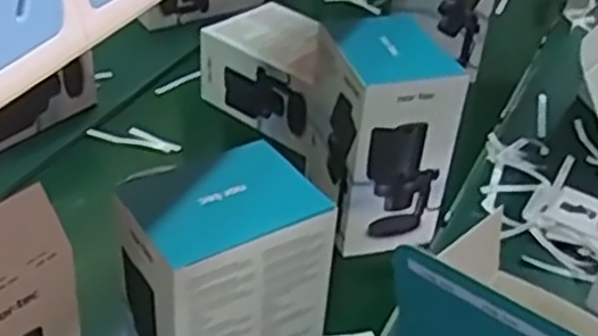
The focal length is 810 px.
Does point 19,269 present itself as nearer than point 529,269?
Yes

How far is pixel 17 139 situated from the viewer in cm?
107.7

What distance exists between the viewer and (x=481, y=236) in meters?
0.566

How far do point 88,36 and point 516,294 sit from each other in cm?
47.8

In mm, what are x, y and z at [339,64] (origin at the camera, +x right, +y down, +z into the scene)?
(43, -111, 874)

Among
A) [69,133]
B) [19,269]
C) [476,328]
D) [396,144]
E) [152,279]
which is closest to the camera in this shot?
[476,328]

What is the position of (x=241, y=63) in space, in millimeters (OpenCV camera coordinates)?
(-81, -147, 1132)

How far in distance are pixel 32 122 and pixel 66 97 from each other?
0.219ft

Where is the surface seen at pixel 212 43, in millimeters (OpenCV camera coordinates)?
(-124, -178, 1155)

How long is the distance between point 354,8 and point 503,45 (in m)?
0.335

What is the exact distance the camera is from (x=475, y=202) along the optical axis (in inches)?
41.58

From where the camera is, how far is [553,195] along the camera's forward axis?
1.071 m

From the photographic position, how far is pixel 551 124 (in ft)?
4.018

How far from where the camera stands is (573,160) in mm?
1135

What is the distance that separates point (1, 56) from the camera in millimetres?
141

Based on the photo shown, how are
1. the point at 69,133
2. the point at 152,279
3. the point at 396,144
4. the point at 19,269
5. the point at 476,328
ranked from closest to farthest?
the point at 476,328 → the point at 19,269 → the point at 152,279 → the point at 396,144 → the point at 69,133

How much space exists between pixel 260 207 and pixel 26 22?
570mm

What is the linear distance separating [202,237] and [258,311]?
123 mm

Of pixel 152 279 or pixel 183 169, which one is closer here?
pixel 152 279

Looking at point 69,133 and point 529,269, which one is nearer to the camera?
point 529,269

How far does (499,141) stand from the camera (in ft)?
3.793

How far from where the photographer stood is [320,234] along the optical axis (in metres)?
0.652

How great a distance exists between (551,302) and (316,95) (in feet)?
1.572
